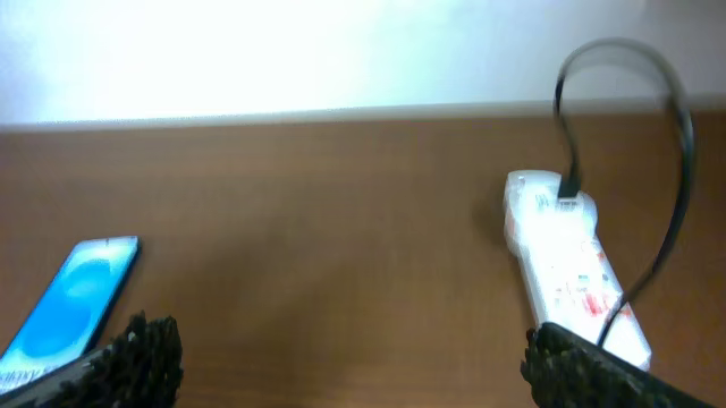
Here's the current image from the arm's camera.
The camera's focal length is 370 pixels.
To center on the phone near x=59, y=333, the arm must translate left.
Depth-wise, along the approach, the phone near x=59, y=333 lies in front of the fingers by seventeen centimetres.
